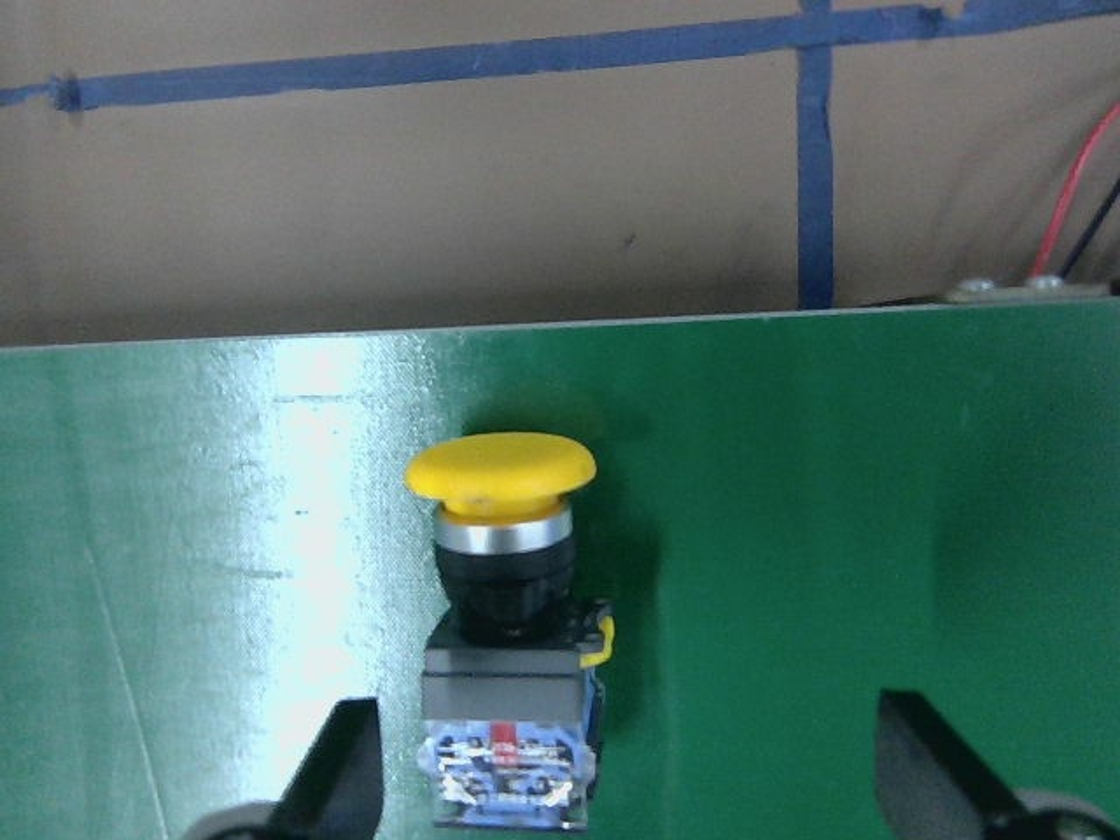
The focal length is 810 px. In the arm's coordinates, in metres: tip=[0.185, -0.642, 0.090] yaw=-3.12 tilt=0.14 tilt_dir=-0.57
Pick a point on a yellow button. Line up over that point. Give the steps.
Yellow button: pixel (503, 476)
Spot straight below the gripper: (629, 662)
Offset right in the image ≈ -0.023 m
Offset up in the image ≈ 0.047 m
Image right, in the arm's axes = (cos(yaw), sin(yaw)) = (cos(-3.12), sin(-3.12)) = (-1.000, -0.022)
Image up, in the arm's axes = (-sin(yaw), cos(yaw)) = (0.022, -1.000)
Move = offset right × image right + offset up × image up = -0.023 × (-1.000, -0.022) + 0.047 × (0.022, -1.000) = (0.024, -0.046) m
Goal = tip + move = (0.185, -0.642) + (0.024, -0.046) = (0.209, -0.688) m
Length of the move = √(0.024² + (-0.046)²) = 0.052 m
Lined up before the move (within 0.02 m)? 0.052 ≥ 0.02, so no
